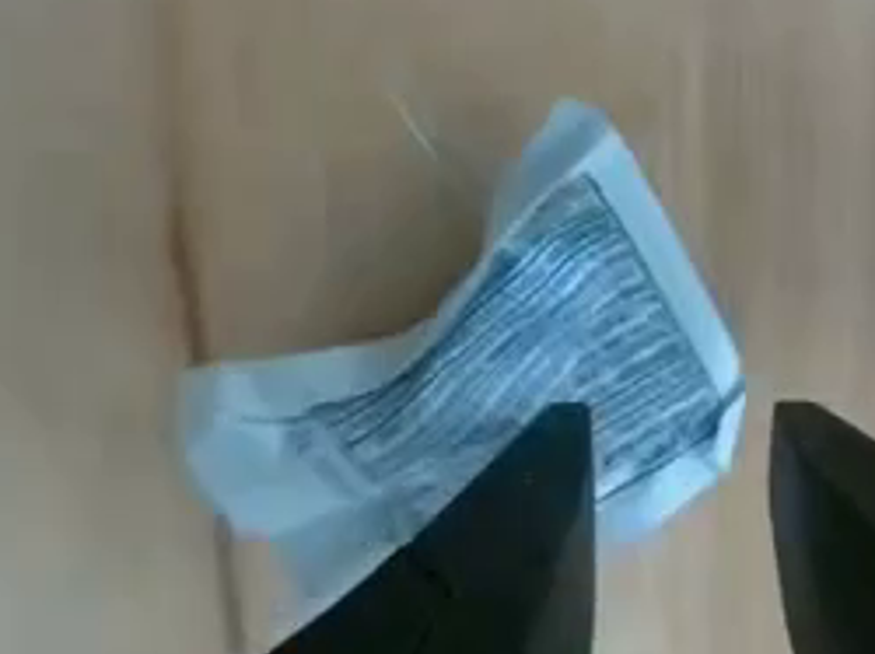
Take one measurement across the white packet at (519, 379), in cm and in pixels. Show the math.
Physical size ≈ 5.0 cm
Opposite edges: (281, 553), (688, 257)
Size in the image = √((688 - 281)² + (553 - 257)²) = 503 px
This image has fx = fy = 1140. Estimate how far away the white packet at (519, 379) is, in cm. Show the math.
Distance = focal length × physical size / size in the image = 1140 × 5.0 / 503 = 11.3 cm
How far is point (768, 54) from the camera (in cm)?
11.0
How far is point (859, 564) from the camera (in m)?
0.081
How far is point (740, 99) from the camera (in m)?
0.111
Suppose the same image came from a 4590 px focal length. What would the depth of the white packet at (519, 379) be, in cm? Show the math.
Distance = focal length × physical size / size in the image = 4590 × 5.0 / 503 = 45.6 cm
